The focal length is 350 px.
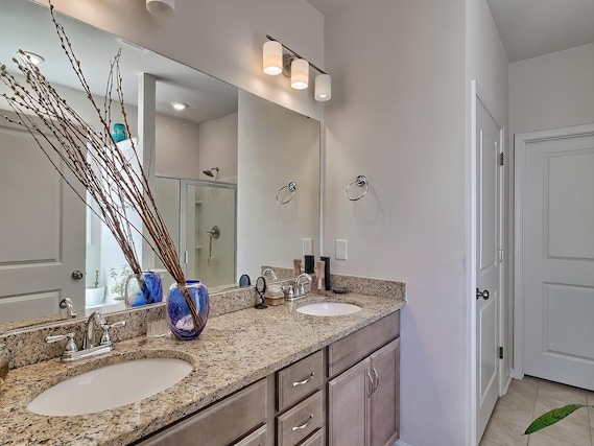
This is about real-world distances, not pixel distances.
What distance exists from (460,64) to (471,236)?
86 cm

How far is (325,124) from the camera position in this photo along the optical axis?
2.28 m

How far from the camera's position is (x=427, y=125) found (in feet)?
6.05

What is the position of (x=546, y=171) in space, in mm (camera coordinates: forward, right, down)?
(2768, 1988, -407)

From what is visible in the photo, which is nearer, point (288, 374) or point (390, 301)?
point (288, 374)

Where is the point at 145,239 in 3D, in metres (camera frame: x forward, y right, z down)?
(1.36, -0.59, 0.07)

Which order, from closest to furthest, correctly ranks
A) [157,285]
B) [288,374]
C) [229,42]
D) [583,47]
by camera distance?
1. [288,374]
2. [157,285]
3. [229,42]
4. [583,47]

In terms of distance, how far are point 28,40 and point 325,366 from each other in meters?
1.48

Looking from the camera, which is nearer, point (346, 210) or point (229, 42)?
point (229, 42)

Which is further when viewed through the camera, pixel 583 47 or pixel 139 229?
pixel 583 47

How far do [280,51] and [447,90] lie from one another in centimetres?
87

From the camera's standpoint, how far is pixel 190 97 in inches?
62.1

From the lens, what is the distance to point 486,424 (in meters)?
2.14

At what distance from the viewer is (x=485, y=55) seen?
2101mm

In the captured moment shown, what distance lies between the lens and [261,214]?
6.49ft

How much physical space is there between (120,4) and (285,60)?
916 millimetres

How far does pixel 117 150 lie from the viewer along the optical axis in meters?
1.29

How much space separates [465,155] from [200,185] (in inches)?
51.1

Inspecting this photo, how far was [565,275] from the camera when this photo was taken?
270cm

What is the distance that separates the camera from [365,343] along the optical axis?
159 cm

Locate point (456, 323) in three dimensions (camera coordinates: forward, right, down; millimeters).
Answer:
(1739, 798, 501)

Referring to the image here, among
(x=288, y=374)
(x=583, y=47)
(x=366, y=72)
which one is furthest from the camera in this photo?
(x=583, y=47)

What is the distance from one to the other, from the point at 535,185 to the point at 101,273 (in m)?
3.10
